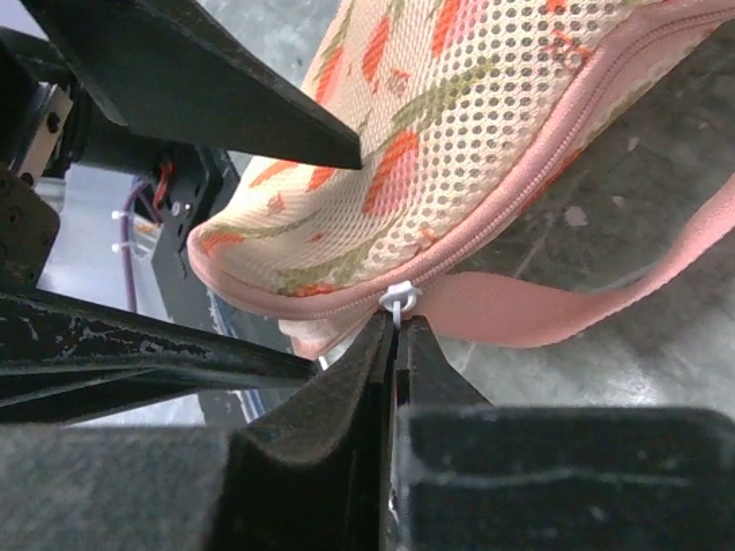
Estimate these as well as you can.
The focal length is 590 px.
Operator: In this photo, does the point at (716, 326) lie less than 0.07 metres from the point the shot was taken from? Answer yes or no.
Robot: no
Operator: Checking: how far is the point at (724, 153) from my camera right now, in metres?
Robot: Approximately 0.149 metres.
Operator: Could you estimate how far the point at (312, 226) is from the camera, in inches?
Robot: The point at (312, 226) sits about 6.6 inches away.
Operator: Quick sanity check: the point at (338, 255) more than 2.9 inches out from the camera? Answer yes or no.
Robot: yes
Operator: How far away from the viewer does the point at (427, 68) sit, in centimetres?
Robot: About 14.8 centimetres.
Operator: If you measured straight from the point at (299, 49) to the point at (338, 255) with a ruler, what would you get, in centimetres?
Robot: Approximately 22.1 centimetres.
